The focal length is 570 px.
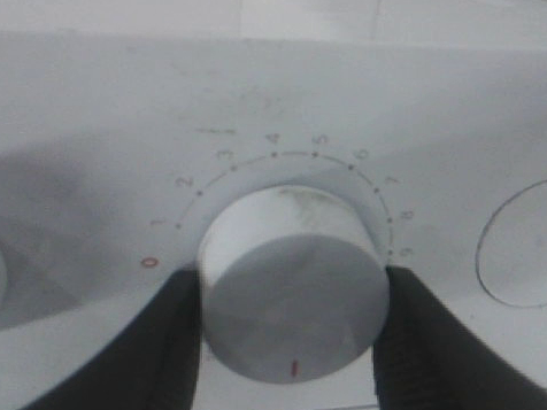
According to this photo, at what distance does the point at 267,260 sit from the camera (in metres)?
0.104

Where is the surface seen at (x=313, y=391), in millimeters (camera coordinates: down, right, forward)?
(46, 10, 145)

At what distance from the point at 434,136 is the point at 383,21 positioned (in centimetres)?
3.3

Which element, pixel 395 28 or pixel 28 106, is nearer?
pixel 28 106

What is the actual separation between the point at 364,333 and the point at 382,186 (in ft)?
0.099

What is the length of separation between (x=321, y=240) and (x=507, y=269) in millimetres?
58

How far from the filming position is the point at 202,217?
117 millimetres

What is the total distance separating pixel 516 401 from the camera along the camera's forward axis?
0.248 ft

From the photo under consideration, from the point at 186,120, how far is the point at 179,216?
0.067 ft

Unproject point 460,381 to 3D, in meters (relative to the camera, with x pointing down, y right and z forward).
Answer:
(0.024, 0.026, 0.080)

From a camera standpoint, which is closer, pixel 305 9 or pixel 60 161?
pixel 60 161

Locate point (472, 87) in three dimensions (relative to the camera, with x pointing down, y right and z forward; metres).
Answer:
(-0.024, 0.040, 0.114)

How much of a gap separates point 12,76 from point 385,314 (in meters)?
0.079

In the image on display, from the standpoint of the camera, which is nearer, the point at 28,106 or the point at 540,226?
the point at 28,106

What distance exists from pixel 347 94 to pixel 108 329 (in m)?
0.071

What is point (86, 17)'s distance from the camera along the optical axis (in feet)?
0.353

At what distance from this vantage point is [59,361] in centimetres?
12.8

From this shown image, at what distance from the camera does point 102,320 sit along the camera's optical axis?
12.4 centimetres

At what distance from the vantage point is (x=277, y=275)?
105 millimetres

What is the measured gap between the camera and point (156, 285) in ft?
0.402

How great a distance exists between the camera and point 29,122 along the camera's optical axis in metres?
0.102
